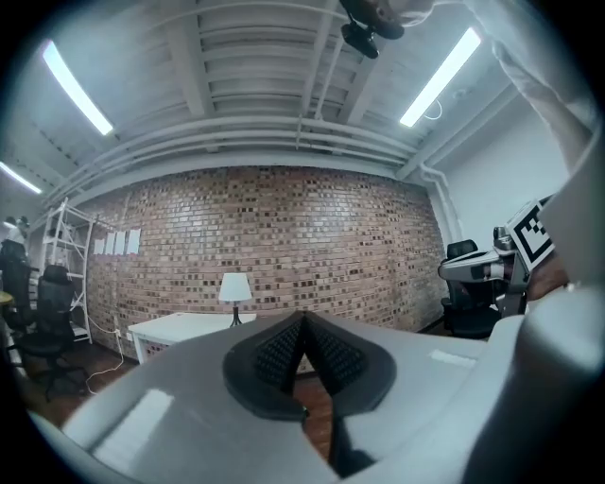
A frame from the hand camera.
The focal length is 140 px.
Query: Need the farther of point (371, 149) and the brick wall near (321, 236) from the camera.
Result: Point (371, 149).
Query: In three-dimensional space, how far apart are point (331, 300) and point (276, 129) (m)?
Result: 2.13 metres.
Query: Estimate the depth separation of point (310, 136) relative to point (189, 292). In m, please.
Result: 0.27 metres.
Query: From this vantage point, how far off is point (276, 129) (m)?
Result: 1.53 metres.
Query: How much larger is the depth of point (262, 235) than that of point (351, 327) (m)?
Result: 1.30 metres.
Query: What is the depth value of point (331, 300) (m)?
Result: 1.35 metres.
